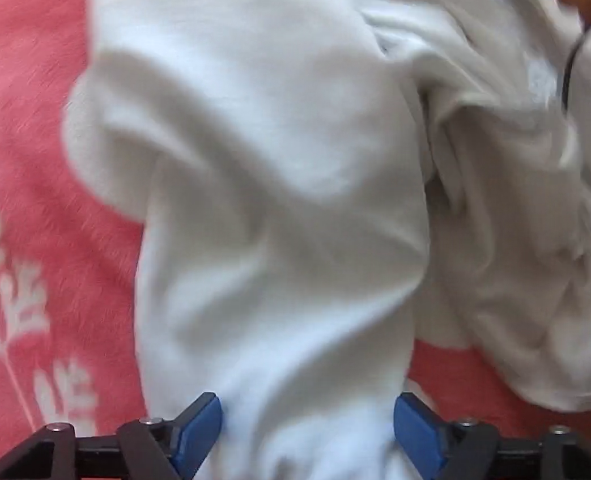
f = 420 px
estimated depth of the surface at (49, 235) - 20.1 centimetres
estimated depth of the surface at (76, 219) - 20.5 centimetres
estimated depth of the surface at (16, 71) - 22.1 centimetres
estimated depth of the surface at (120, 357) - 19.2 centimetres
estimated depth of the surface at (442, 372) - 20.8 centimetres
